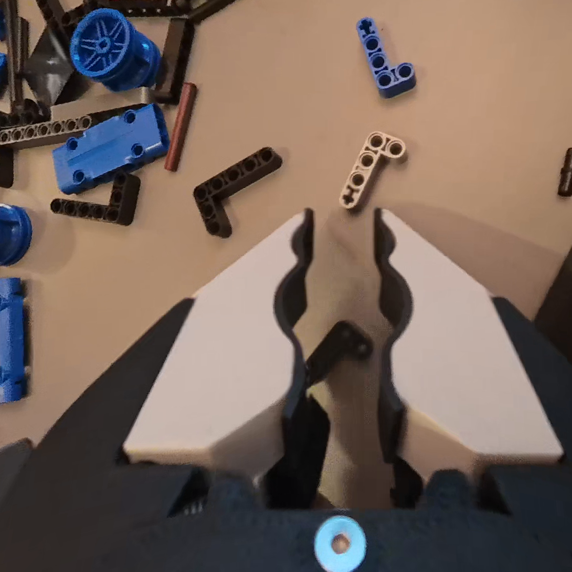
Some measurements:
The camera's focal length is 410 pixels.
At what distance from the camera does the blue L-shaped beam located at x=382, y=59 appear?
Roughly 149 mm from the viewpoint.
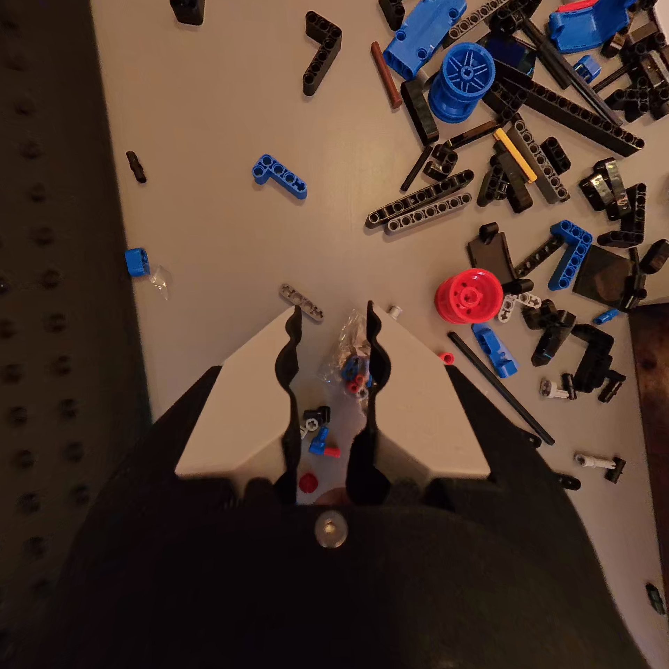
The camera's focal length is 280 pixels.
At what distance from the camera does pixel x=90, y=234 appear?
Roughly 144 mm from the viewpoint.
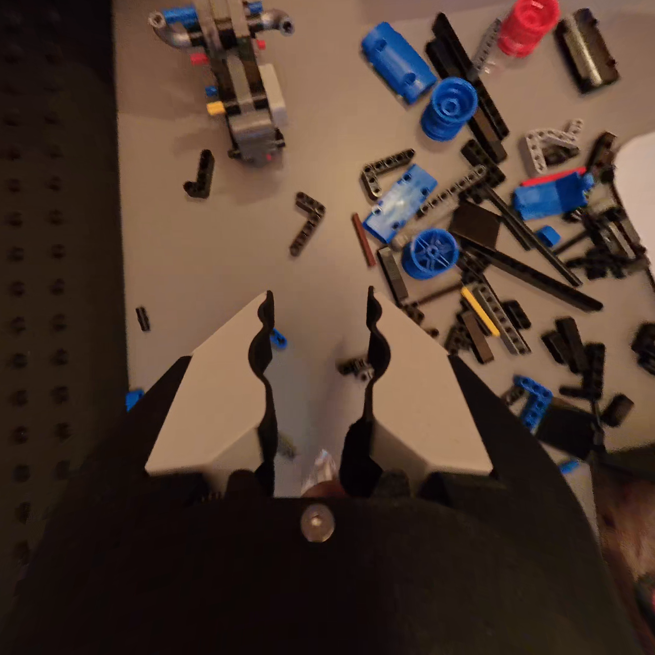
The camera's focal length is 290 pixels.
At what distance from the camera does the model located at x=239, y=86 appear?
Roughly 153 mm from the viewpoint.
